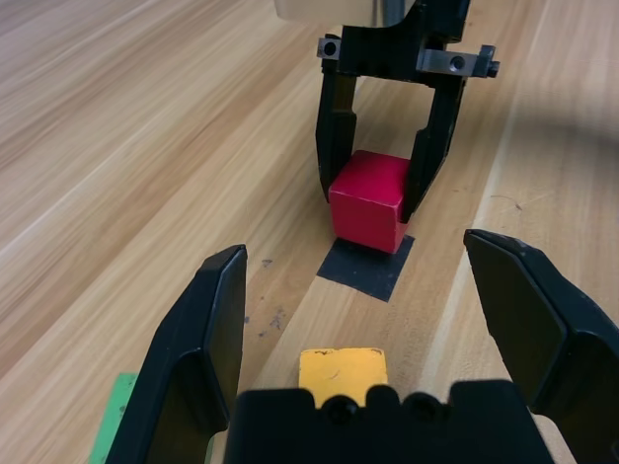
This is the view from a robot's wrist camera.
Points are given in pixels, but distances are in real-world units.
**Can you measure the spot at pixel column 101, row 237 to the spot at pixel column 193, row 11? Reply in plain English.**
~35 centimeters

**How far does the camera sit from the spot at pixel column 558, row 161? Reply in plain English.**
30 centimeters or so.

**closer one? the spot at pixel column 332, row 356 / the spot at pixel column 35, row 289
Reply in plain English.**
Should be the spot at pixel column 332, row 356.

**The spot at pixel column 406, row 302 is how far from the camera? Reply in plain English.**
About 24 centimeters.

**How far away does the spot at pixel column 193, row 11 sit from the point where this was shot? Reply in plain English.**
The depth is 49 centimeters.

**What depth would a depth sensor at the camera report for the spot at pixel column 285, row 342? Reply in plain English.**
23 centimeters.

